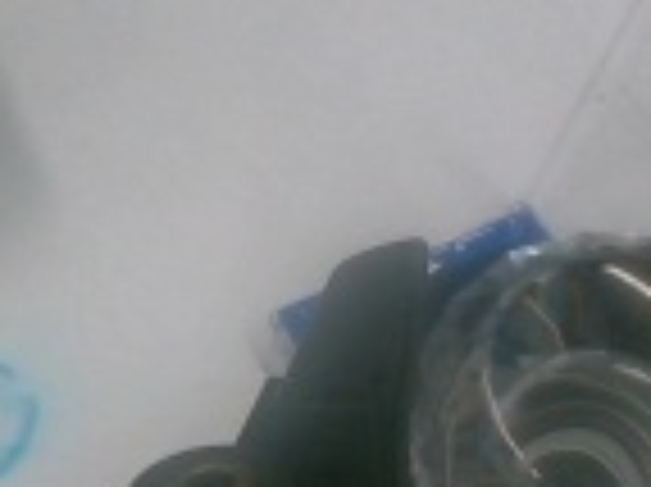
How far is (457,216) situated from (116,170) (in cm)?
11.2

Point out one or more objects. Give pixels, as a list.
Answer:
- faceted clear knob (607, 434)

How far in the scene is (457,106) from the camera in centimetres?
35.7

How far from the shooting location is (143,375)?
0.291 m

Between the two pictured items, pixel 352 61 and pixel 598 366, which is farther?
pixel 352 61

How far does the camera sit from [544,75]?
36.7 centimetres

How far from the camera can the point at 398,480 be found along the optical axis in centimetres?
8.0

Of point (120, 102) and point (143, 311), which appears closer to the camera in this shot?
point (143, 311)

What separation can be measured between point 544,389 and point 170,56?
0.309 m

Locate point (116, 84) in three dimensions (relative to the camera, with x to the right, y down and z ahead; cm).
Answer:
(-7.1, -5.5, 36.9)

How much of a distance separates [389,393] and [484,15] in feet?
1.088

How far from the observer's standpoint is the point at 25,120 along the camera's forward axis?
35.8 cm

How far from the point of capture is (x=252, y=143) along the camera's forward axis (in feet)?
1.142

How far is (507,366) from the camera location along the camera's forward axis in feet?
0.291

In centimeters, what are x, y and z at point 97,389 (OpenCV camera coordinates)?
(-6.1, 4.1, 28.9)

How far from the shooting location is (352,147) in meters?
0.345

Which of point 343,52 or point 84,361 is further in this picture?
point 343,52
